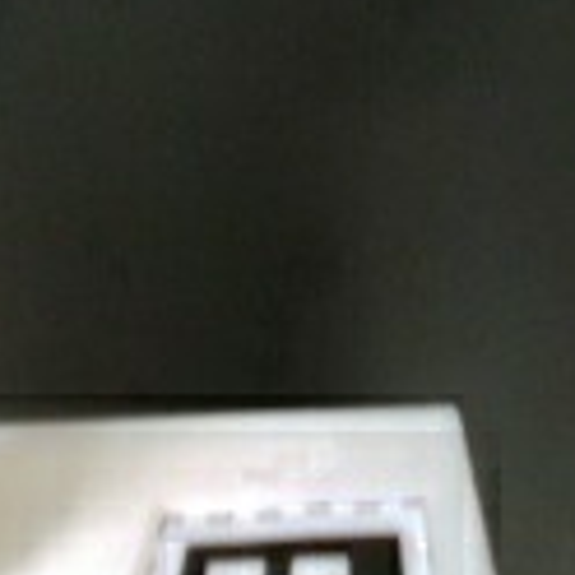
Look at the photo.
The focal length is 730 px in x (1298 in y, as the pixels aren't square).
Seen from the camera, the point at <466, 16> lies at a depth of 121 mm.
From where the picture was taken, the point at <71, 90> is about 127 mm away.
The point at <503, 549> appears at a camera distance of 137 mm.
